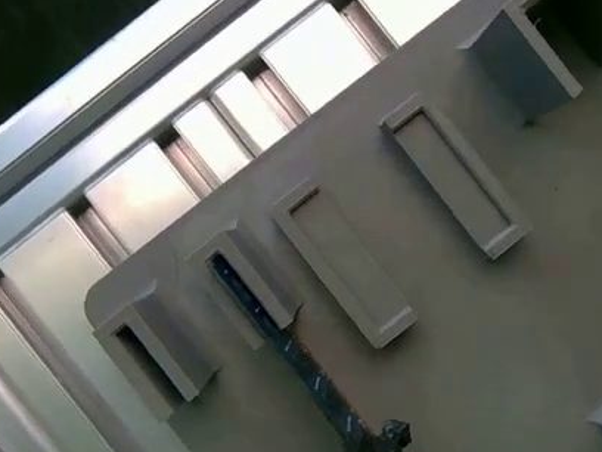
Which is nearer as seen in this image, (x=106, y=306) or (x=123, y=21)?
(x=106, y=306)

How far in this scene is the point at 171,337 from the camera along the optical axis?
189mm

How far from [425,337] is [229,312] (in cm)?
6.9

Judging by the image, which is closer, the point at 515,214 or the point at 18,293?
the point at 515,214

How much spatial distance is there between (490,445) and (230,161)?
0.134 m

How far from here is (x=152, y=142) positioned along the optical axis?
0.685 feet

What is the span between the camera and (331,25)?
0.205m

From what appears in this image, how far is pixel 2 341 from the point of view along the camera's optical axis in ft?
0.694

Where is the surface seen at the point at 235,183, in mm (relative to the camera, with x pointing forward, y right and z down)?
(201, -22, -14)

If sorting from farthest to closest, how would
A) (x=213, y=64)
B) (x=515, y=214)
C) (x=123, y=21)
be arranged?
(x=123, y=21), (x=213, y=64), (x=515, y=214)

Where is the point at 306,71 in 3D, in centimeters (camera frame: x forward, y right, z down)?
(20.6, 0.2, -5.4)

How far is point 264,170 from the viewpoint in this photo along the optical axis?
0.659ft

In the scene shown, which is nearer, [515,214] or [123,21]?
[515,214]

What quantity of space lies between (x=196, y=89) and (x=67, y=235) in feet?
0.226

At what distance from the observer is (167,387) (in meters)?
0.184

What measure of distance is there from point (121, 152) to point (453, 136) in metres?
0.115

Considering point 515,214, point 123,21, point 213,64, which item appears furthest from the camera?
point 123,21

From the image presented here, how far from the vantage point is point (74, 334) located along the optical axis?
8.26 inches

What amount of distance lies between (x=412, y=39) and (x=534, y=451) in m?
0.149

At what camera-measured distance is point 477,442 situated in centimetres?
20.0

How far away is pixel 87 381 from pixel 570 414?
169 millimetres

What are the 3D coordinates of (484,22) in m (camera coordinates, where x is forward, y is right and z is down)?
(0.198, 0.064, -0.070)

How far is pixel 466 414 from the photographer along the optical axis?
0.655 feet
